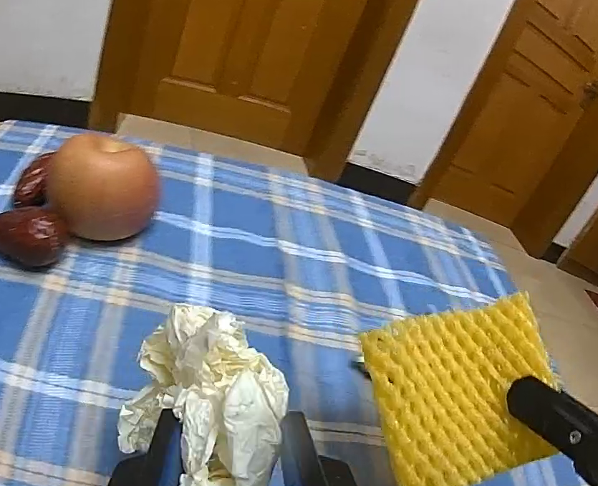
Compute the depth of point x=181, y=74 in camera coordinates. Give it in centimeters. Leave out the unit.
160.8
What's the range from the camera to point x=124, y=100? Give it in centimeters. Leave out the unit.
158.0
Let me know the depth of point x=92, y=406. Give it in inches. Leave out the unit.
6.9
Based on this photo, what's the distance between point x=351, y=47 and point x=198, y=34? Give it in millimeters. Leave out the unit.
581
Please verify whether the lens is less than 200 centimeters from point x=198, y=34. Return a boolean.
true
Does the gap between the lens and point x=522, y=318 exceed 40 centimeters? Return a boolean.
false
